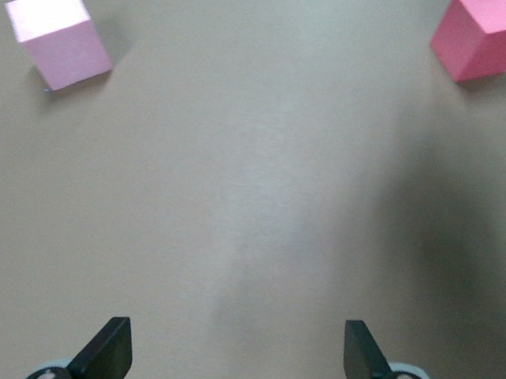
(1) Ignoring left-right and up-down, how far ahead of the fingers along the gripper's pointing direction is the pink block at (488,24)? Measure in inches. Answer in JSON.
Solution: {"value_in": 6.8}
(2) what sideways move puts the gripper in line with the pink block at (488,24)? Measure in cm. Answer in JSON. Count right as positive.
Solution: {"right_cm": 21.1}
